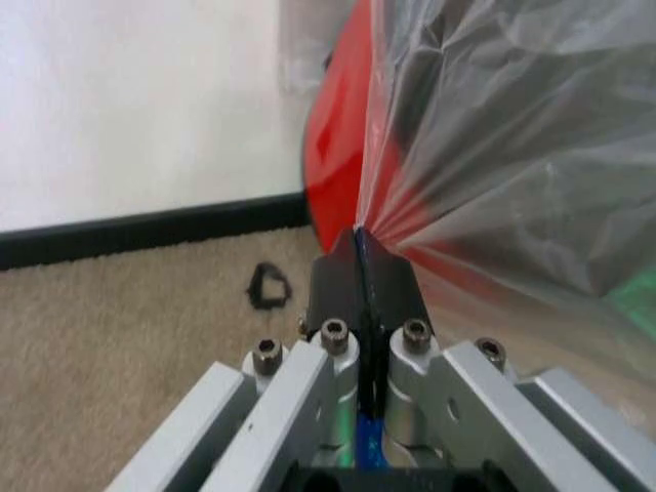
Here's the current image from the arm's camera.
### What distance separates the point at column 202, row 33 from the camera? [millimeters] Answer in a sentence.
The scene depth at the point at column 202, row 33 is 359 mm.

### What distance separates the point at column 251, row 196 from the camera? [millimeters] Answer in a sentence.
The scene depth at the point at column 251, row 196 is 496 mm.

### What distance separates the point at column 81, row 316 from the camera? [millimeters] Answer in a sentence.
The scene depth at the point at column 81, row 316 is 437 mm.

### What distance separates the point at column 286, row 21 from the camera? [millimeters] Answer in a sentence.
The scene depth at the point at column 286, row 21 is 322 mm.

